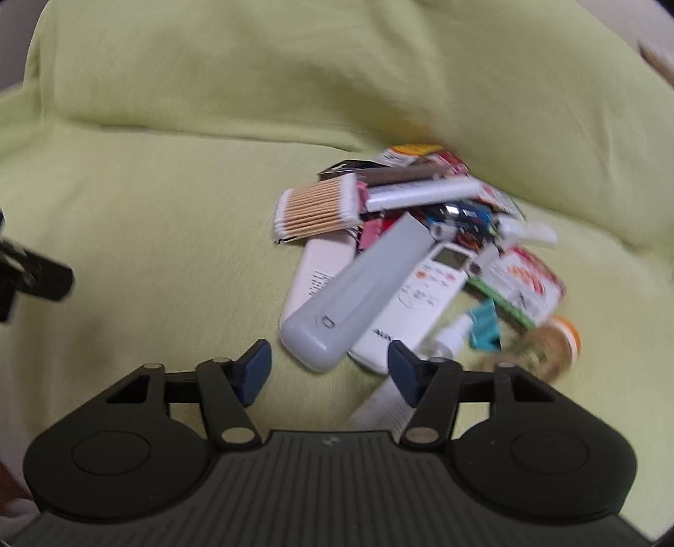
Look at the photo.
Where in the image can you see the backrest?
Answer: <253, 76>
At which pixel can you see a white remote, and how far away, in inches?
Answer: <421, 295>, 10in
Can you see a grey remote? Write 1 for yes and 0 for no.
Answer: 1
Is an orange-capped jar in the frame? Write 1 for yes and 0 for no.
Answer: 1
